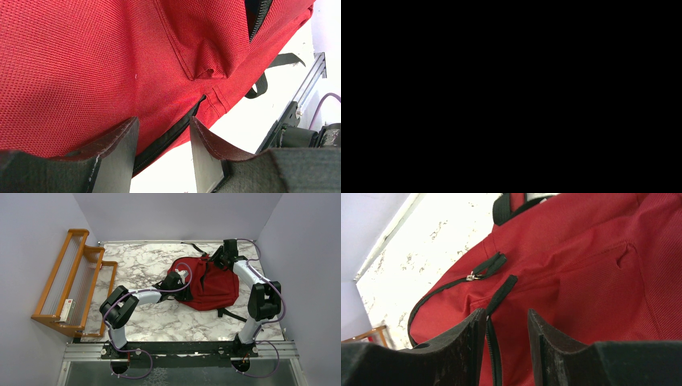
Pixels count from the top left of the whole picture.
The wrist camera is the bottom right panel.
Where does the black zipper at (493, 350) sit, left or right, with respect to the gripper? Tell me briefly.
Aligning the TCP with the black zipper at (493, 350) requires a shift to the left.
